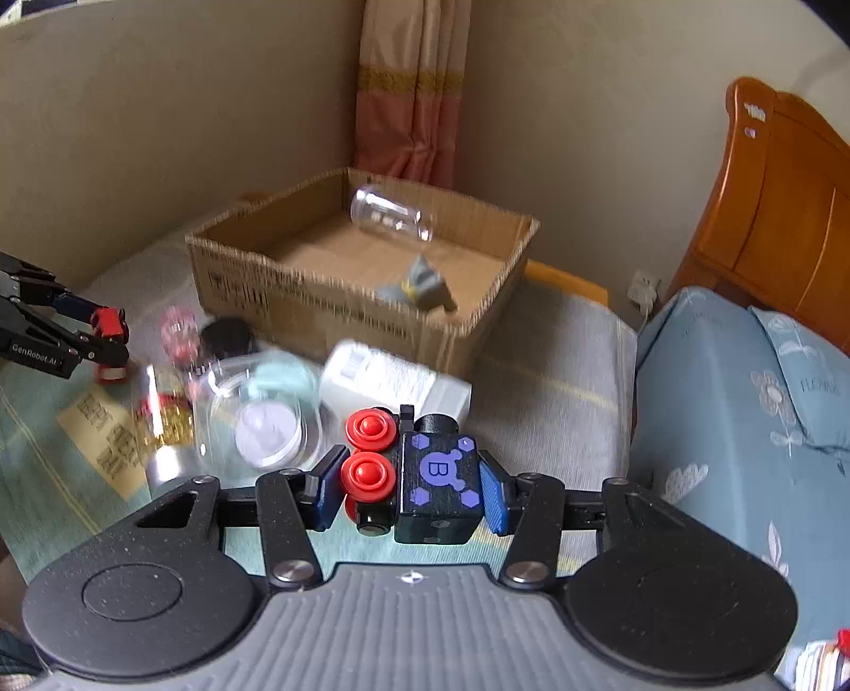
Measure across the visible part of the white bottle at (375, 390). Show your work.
Real size ~ 8.4 cm
Edges: (322, 372), (463, 421)
Size in pixels = sqrt((463 - 322)**2 + (421 - 372)**2) = 149 px
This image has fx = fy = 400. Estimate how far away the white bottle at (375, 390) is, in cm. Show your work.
Distance from the camera = focal length * real size / size in pixels = 400 * 8.4 / 149 = 22.6 cm
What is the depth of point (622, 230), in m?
0.977
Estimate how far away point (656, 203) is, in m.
0.881
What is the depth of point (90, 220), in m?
0.359
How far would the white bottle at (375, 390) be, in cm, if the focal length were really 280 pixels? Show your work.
Distance from the camera = focal length * real size / size in pixels = 280 * 8.4 / 149 = 15.8 cm
